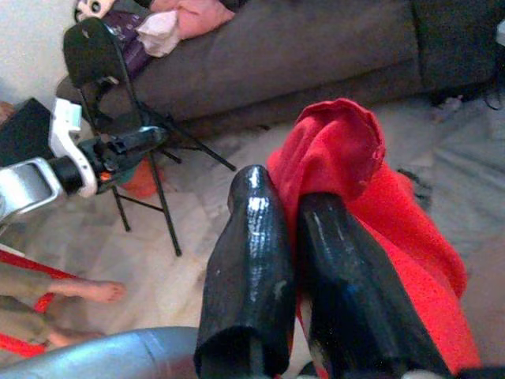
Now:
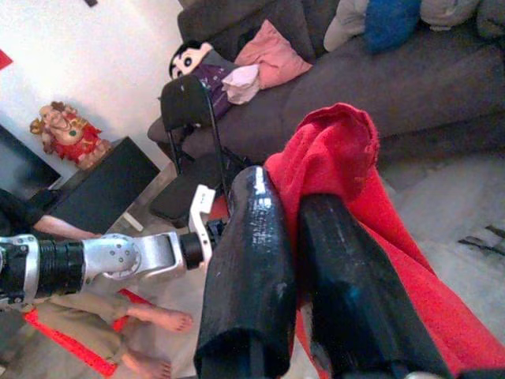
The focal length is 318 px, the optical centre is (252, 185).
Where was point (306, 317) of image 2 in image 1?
on the gripper
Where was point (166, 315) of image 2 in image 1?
[95, 287]
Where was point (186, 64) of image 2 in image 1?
[94, 9]
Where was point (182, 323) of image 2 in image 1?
[114, 292]
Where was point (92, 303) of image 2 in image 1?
[3, 285]
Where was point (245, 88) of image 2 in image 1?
[163, 38]
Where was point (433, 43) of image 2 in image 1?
out of view
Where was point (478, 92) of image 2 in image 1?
[390, 41]
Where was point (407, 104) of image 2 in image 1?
[327, 53]
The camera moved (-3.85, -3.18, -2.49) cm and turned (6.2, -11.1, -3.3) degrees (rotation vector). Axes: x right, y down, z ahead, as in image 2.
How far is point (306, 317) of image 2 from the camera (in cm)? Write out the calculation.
In image 1: it moves with the camera, so can't triangulate
Depth ~ 6.3 cm
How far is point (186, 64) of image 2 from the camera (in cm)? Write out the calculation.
In image 1: (94, 9)
Lens distortion: small
Corrected for the turn = (94, 9) rotated by (-6.2, 11.1, 3.3) degrees = (179, 55)
Parallax in y = 55 - 64 = -9 px, too small to triangulate
Depth ~ 166.5 cm
